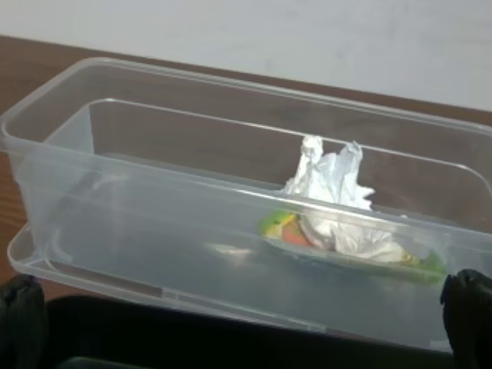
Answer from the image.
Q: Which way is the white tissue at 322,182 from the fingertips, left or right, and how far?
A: 59 mm to the right
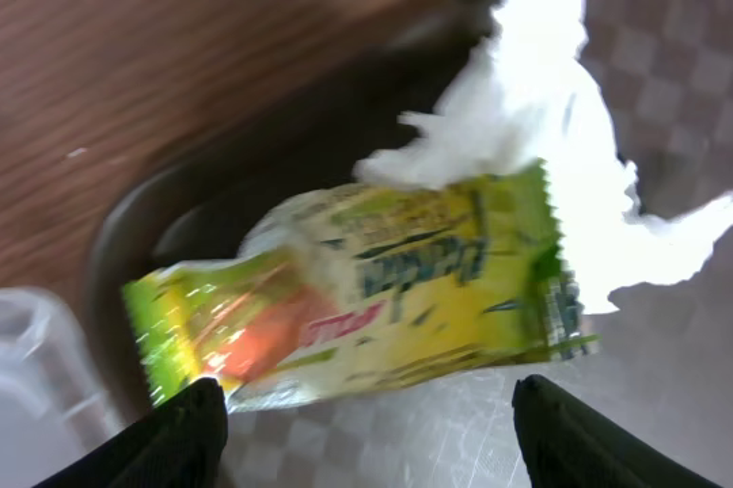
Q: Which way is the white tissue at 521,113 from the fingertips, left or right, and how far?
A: 36 mm to the right
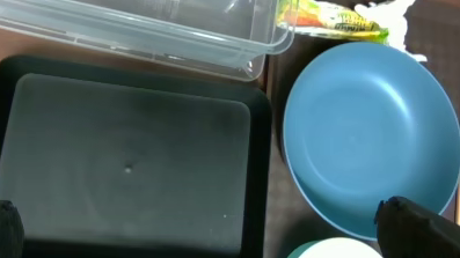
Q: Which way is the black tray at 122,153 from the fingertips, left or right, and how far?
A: 75 mm to the left
